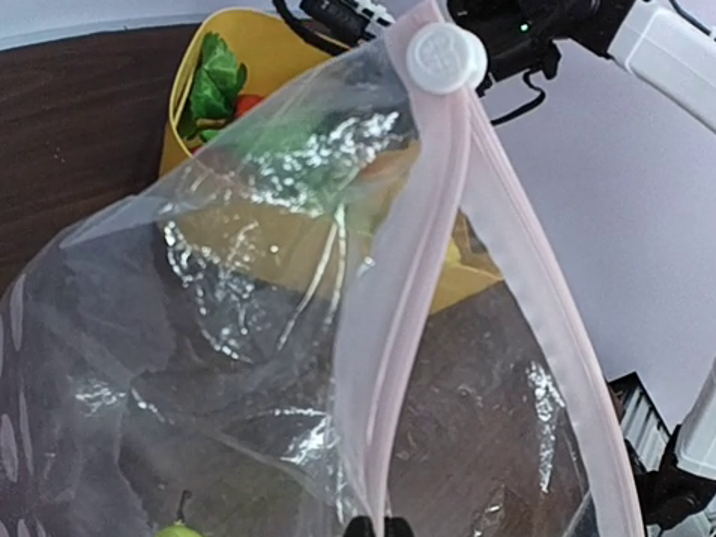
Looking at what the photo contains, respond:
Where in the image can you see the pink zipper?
[437,248]

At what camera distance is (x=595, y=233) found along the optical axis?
0.62 m

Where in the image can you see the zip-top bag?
(180,398)

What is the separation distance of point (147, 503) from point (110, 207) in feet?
0.70

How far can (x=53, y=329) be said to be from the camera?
0.920 feet

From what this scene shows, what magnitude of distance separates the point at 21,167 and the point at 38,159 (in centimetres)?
1.6

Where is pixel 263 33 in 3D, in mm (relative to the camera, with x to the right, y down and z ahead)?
(-86, -211, 415)

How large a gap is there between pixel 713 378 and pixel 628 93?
352mm

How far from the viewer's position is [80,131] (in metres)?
0.38

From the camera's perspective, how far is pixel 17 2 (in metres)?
0.36

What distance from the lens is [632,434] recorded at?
1.931 ft

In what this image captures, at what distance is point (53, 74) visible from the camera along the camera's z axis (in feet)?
1.28

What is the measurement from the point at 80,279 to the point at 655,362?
69.8cm

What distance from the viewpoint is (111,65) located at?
433 millimetres

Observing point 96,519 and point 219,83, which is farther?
point 219,83

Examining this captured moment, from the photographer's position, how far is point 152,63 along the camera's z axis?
462mm

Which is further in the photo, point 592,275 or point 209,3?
point 592,275

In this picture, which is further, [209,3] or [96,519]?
[209,3]

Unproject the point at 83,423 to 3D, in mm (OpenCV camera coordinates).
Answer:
(-164, 91, 260)
